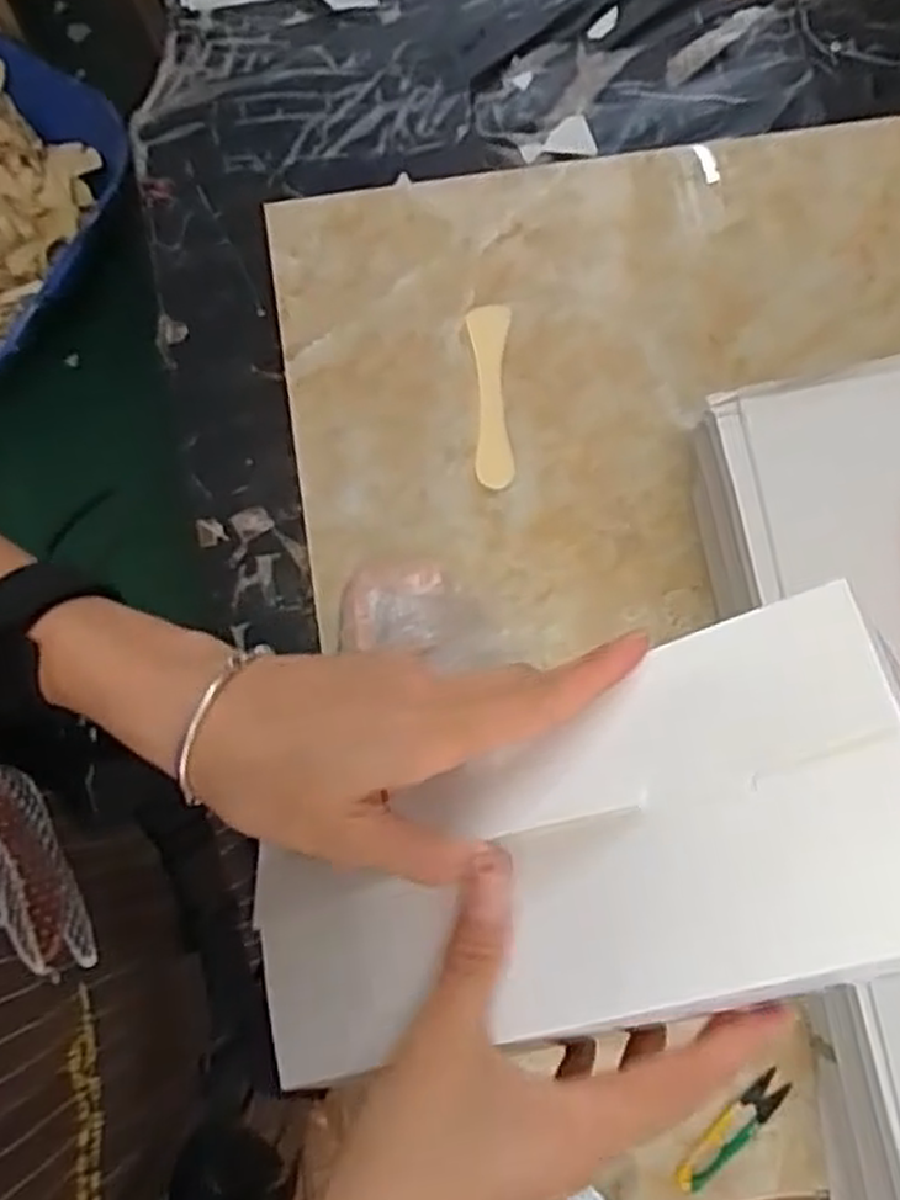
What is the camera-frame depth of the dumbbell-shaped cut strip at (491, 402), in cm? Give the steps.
Edge pixels: (488, 305), (493, 492)
Actual size parallel to the image plane: about 14.7 cm
Apparent size = sqrt((493 - 488)^2 + (492 - 305)^2) = 187 px
Focal length: about 960 px
Depth = focal length * actual size / apparent size = 960 * 14.7 / 187 = 75.5 cm
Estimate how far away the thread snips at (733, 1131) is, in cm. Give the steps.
Edge pixels: (679, 1191), (788, 1082)
Actual size parallel to the image plane: about 10.6 cm
Apparent size = sqrt((788 - 679)^2 + (1191 - 1082)^2) = 154 px
Depth = focal length * actual size / apparent size = 960 * 10.6 / 154 = 66.1 cm
